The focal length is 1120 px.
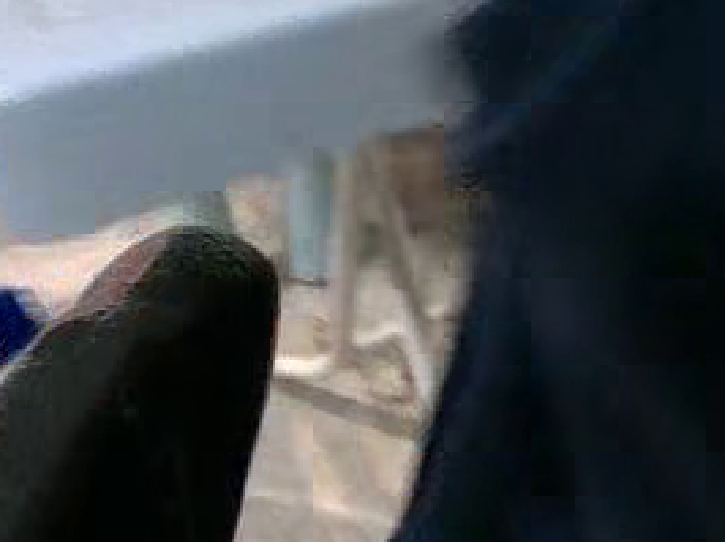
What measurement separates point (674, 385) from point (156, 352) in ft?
0.145

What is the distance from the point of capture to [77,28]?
273mm

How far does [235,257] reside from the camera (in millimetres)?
96

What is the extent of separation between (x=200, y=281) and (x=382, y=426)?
1055mm

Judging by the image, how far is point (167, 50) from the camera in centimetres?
27.0

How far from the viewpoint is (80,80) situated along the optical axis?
0.880ft

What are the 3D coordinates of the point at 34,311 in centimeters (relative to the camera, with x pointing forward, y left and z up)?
(128.5, 35.1, -4.3)

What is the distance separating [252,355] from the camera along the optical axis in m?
0.097

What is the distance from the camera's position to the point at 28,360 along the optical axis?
0.077 metres

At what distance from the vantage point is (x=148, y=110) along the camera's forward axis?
27.6 cm

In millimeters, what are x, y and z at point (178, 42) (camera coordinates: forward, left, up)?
(270, 42, 54)

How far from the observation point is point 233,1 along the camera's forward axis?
0.274m

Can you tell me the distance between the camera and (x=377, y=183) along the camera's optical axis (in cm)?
78.7

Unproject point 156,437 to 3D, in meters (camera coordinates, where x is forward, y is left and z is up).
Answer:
(0.076, 0.013, -0.011)

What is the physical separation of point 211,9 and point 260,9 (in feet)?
0.038
